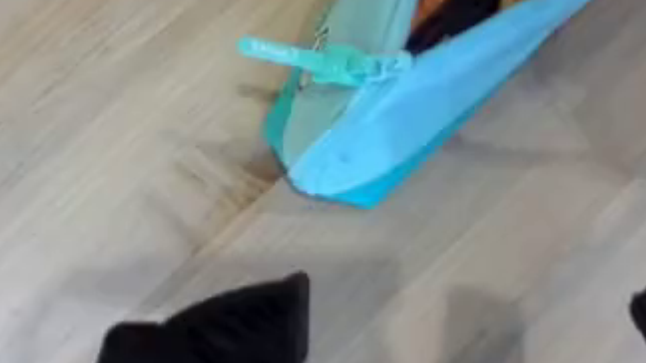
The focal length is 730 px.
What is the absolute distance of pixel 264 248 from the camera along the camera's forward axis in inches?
15.51

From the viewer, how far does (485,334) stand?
0.400 meters

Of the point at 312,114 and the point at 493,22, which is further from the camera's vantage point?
the point at 312,114

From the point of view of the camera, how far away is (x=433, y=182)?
1.357ft

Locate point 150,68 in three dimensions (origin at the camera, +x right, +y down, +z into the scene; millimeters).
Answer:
(-95, -62, 406)

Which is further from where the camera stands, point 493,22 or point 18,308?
point 18,308

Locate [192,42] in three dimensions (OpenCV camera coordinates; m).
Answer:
(-0.073, -0.077, 0.412)

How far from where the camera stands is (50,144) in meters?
0.391

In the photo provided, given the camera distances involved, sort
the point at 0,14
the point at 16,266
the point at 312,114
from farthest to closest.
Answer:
the point at 0,14 > the point at 16,266 > the point at 312,114

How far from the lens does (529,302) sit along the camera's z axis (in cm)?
40.7

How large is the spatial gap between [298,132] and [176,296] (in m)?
0.110

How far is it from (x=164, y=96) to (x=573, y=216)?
0.241 m

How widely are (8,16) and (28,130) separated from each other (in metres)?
0.065

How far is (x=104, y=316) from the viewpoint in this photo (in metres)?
0.377

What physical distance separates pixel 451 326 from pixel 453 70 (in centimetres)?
14.5

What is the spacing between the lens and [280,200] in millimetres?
400

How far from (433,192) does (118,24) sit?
199 millimetres

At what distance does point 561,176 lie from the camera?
42.4 centimetres

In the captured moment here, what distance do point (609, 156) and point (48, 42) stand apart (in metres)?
0.324

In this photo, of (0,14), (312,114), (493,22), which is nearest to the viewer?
(493,22)

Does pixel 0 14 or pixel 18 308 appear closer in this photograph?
pixel 18 308

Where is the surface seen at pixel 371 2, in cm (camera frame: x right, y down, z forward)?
(2.2, -8.2, 34.3)

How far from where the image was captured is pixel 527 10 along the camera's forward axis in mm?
330
